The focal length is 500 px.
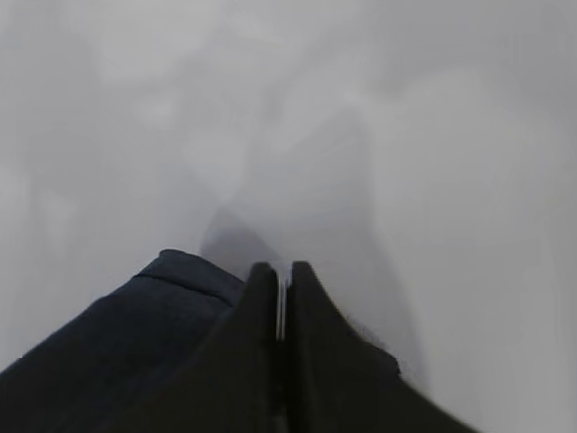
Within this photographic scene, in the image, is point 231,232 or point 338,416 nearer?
point 338,416

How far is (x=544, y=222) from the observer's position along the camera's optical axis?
0.223m

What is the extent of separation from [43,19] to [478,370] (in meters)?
0.355

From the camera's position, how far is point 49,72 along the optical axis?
34.5 cm

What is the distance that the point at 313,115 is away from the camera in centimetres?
26.6

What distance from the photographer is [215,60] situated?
293 mm

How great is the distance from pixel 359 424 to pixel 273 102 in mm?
232

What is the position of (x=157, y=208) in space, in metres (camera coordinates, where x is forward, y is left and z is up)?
(0.303, 0.080, 0.005)

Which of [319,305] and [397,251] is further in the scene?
[397,251]

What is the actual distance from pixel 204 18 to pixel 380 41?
112mm

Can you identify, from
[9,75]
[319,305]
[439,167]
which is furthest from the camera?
[9,75]

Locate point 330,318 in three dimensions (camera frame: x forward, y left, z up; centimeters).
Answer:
(9.3, -0.8, -1.9)

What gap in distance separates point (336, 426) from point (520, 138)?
202mm

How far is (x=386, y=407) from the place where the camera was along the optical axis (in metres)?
0.067

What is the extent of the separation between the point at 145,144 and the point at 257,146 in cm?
7.8

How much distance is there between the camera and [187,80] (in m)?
0.300

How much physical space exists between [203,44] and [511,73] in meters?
0.173

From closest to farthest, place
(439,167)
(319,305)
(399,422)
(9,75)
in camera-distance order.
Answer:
(399,422)
(319,305)
(439,167)
(9,75)

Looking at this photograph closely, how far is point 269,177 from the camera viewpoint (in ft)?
0.900

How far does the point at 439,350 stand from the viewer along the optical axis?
237 millimetres

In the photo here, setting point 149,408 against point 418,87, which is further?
point 418,87

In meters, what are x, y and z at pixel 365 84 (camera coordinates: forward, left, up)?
(0.256, -0.040, 0.068)

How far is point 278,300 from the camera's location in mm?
103
